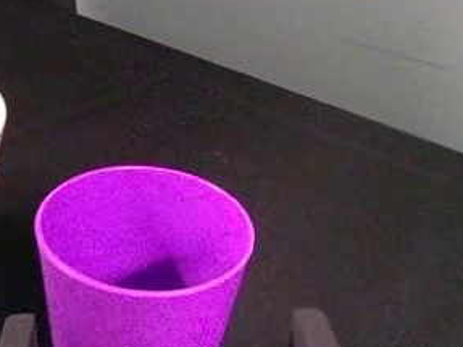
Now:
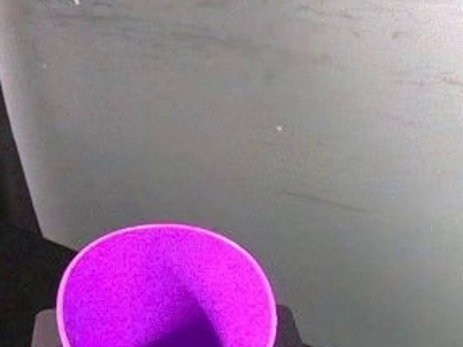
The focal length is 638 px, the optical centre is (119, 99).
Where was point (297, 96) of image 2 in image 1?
out of view
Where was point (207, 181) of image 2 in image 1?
[272, 32]
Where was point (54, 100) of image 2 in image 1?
out of view
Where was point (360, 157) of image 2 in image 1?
[457, 3]
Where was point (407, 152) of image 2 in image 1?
out of view
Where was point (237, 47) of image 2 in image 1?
out of view
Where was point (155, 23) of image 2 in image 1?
out of view
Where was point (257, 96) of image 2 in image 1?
out of view
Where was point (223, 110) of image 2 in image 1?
out of view
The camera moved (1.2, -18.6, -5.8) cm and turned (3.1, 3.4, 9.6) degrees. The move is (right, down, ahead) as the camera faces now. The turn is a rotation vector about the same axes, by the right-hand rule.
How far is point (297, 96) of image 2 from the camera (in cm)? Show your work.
In image 1: out of view, so can't triangulate
Estimated depth ≈ 76.4 cm
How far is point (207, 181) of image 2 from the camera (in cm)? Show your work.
In image 1: (272, 32)
Lens distortion: small
Corrected for the turn = (272, 32) rotated by (-3.1, -3.4, -9.6) degrees = (222, 46)
Disparity in y = 46 − 181 = -135 px
Pixels from centre = 46 − 99 = -53 px
Depth = (focal length × move down − pixels from centre × move ahead) ÷ disparity = (638 × (-18.6) − (-53) × (-5.8)) ÷ (-135) = (-11866.8 − 307.4) ÷ (-135) = -12174.2 ÷ (-135) = 90.2 cm
